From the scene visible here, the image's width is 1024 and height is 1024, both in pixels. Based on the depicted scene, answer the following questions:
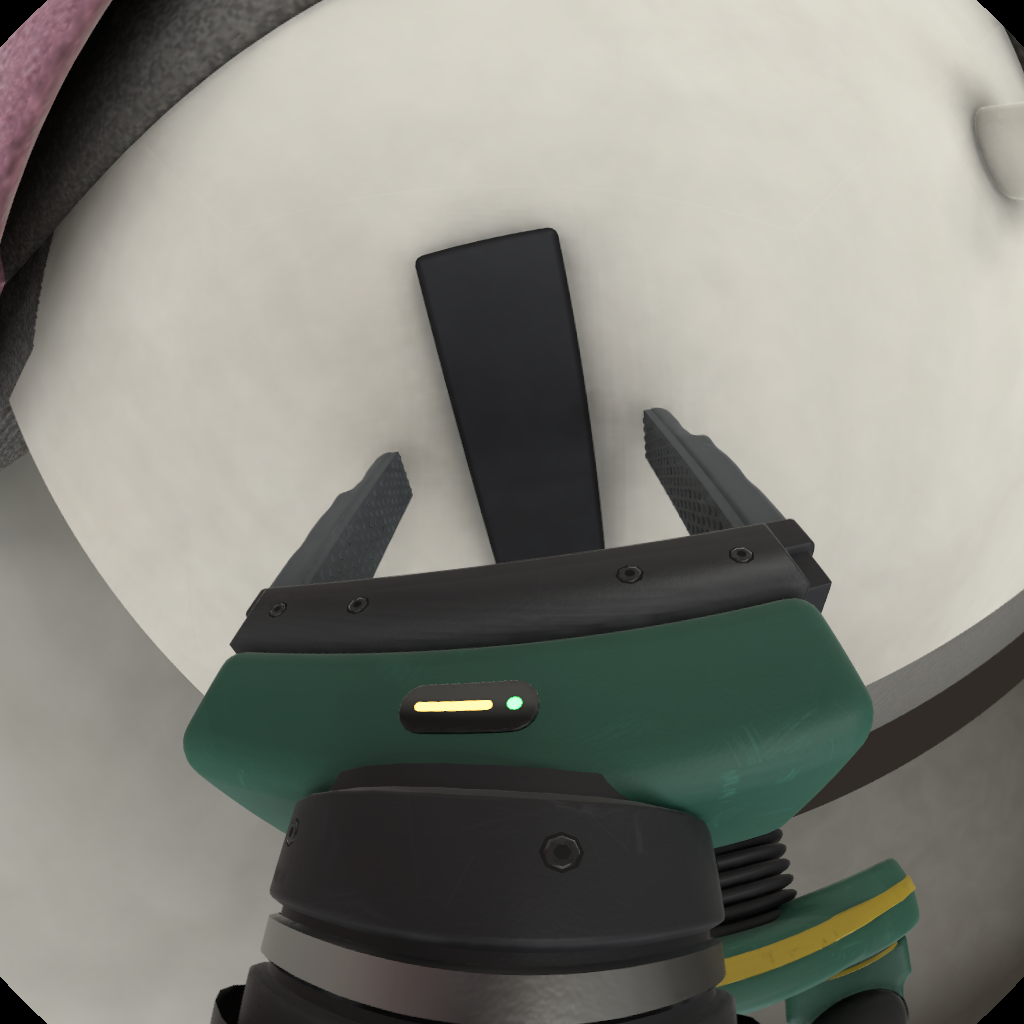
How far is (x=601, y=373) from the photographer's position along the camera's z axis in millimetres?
184

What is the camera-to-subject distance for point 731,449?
0.657 ft

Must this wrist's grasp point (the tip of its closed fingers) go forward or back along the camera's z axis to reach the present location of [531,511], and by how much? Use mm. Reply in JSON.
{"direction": "forward", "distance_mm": 20}

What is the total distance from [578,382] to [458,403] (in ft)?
0.173

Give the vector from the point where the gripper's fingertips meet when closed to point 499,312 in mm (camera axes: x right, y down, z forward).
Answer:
(-10, -55, -28)

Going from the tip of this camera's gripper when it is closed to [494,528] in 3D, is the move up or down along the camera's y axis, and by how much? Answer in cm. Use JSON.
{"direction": "down", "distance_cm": 3.4}

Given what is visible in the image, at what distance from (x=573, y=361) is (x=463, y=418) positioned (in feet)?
0.177

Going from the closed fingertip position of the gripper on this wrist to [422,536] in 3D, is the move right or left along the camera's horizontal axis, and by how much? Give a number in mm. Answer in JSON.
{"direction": "left", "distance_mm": 56}

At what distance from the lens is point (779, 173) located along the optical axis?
0.400 ft

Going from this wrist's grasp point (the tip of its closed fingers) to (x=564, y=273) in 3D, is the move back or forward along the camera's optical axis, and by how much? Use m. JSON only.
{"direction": "back", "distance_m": 0.036}

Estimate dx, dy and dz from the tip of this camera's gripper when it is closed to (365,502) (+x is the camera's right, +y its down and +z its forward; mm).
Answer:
(-58, 23, -37)

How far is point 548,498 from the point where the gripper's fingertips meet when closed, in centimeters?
2.9

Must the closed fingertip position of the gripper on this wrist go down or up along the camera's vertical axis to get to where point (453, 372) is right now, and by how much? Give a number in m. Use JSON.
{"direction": "up", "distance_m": 0.033}

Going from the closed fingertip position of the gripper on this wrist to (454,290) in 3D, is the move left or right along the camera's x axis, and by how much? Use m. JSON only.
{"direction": "left", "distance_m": 0.028}

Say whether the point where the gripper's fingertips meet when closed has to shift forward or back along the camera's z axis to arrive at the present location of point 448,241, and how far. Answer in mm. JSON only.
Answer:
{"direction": "back", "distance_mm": 29}

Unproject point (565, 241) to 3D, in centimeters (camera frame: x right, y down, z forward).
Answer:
(2.3, -11.7, 15.3)

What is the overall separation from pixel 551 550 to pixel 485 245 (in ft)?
0.489

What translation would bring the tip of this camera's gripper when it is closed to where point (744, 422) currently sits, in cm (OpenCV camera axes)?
(11.7, -2.1, 0.8)

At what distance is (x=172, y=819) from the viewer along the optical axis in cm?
44.9

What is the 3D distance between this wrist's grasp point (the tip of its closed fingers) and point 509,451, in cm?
0.7
